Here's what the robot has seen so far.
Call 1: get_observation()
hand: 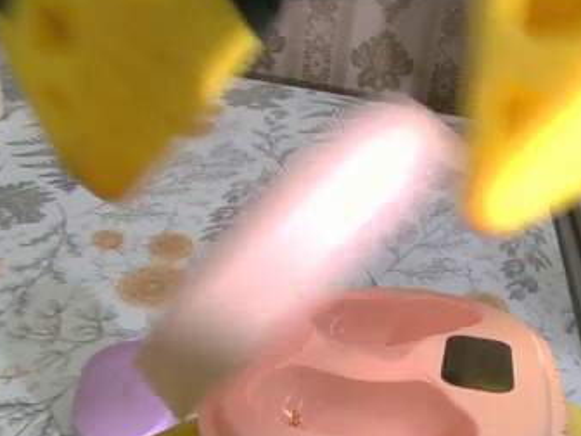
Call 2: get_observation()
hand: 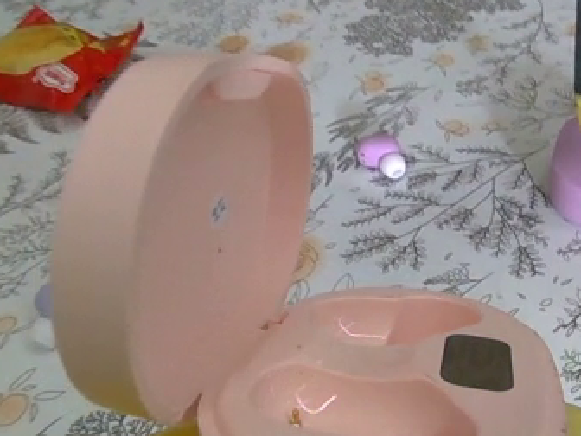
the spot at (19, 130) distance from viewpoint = 394 millimetres.
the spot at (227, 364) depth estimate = 83 millimetres.
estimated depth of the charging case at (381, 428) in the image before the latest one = 73 millimetres.
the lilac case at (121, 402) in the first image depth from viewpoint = 297 millimetres.
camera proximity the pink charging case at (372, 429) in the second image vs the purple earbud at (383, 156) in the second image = The pink charging case.
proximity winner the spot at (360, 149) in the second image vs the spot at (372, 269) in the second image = The spot at (372, 269) in the second image.
